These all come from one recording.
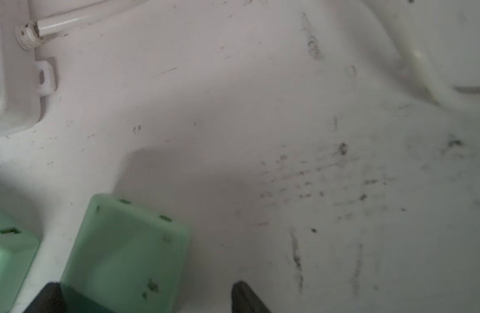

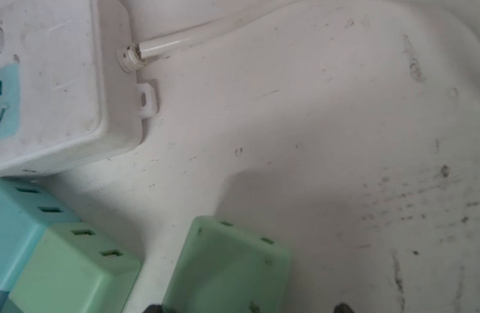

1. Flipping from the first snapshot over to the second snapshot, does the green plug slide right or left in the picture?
Right.
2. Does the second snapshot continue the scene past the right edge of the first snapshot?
No.
